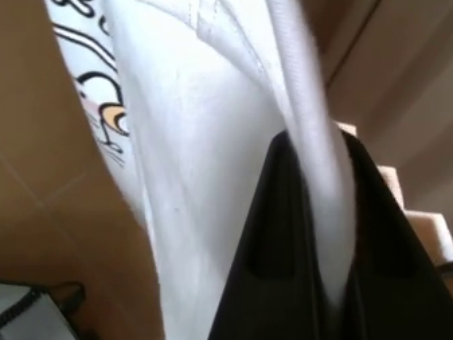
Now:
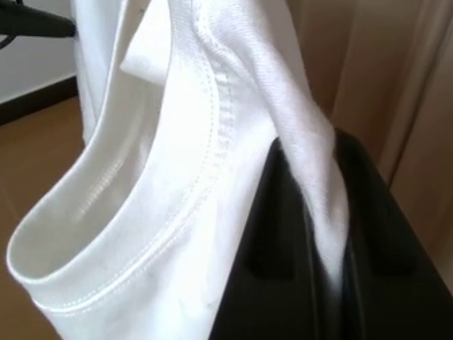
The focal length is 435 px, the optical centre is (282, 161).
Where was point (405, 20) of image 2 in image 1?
out of view
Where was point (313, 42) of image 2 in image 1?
out of view
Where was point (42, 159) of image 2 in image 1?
out of view
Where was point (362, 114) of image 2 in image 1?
out of view
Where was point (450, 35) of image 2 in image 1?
out of view
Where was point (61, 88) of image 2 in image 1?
out of view
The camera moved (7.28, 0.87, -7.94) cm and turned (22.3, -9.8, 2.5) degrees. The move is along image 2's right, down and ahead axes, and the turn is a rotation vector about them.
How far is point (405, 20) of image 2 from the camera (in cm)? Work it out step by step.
Match in image 1: out of view, so can't triangulate
Depth ≈ 83.4 cm
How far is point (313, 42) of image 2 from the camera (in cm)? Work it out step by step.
Match in image 1: out of view, so can't triangulate
Depth ≈ 104.9 cm
